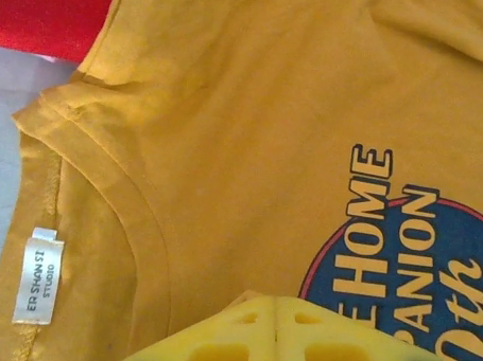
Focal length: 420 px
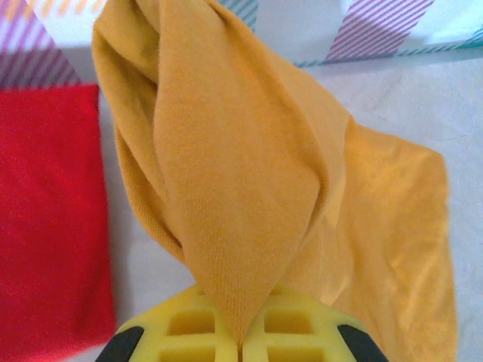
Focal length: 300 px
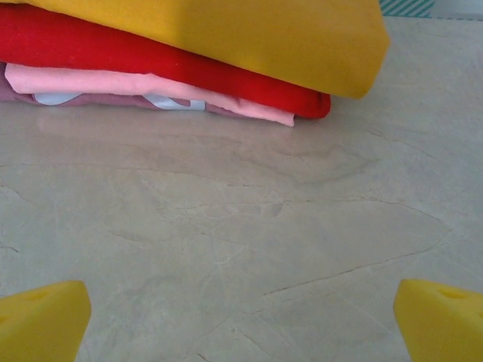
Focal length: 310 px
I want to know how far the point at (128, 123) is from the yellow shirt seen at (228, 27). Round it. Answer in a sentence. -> Measured in 3D, the distance from the point at (128, 123) to the yellow shirt seen at (228, 27) is 0.10 m.
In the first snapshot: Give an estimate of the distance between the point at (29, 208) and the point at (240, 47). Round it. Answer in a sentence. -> The point at (29, 208) and the point at (240, 47) are 0.14 m apart.
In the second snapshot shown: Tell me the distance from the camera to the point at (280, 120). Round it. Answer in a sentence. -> Measured from the camera, the point at (280, 120) is 0.09 m away.
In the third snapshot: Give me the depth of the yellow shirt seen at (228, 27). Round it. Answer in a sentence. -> The yellow shirt seen at (228, 27) is at a depth of 0.18 m.
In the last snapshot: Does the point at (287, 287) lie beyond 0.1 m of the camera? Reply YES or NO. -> YES.
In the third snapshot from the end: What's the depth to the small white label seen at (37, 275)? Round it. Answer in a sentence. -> The distance from the camera to the small white label seen at (37, 275) is 0.21 m.
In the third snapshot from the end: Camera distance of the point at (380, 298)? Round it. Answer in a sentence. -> The image puts the point at (380, 298) at a depth of 0.23 m.
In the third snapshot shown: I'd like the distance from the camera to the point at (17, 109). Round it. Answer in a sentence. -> The camera sees the point at (17, 109) at a depth of 0.24 m.
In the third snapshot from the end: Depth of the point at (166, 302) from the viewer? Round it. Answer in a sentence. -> The camera depth at the point at (166, 302) is 0.21 m.
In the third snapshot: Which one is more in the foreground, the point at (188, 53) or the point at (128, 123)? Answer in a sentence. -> From the camera's viewpoint, the closer of the point at (188, 53) and the point at (128, 123) is the point at (188, 53).
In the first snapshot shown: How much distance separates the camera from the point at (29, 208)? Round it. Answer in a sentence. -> The point at (29, 208) sits 0.21 m from the camera.
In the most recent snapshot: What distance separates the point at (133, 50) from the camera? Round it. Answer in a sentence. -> Measured from the camera, the point at (133, 50) is 0.19 m away.
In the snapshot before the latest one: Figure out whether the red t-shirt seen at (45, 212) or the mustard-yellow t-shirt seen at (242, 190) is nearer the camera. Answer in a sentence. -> Of the mustard-yellow t-shirt seen at (242, 190) and the red t-shirt seen at (45, 212), nearest the camera position is the mustard-yellow t-shirt.
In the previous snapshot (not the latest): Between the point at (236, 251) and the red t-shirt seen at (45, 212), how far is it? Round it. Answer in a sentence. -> The red t-shirt seen at (45, 212) and the point at (236, 251) sit about 0.20 m from each other.
